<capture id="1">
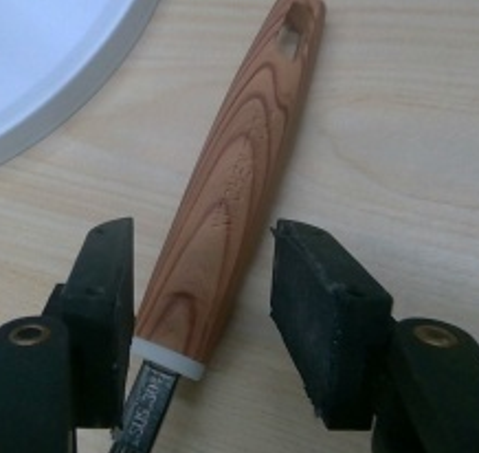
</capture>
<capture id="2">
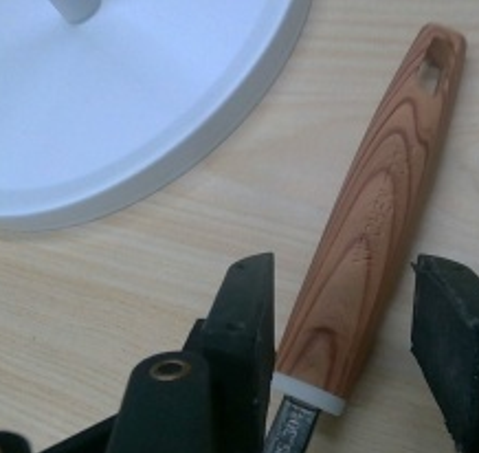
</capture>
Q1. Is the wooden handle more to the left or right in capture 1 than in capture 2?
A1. left

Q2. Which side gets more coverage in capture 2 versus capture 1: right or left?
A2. left

